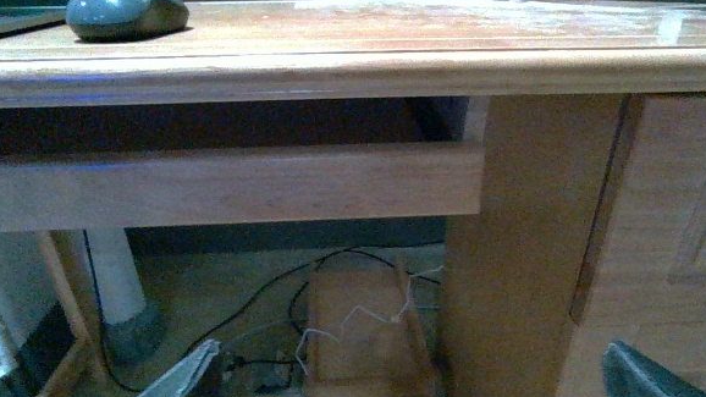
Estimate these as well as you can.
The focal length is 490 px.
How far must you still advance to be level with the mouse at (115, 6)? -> Approximately 29.6 centimetres.
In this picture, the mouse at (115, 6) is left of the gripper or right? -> Left.
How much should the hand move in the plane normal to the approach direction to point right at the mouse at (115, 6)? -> Left by 18.5 centimetres / up by 4.9 centimetres.
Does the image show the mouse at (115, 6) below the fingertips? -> No.
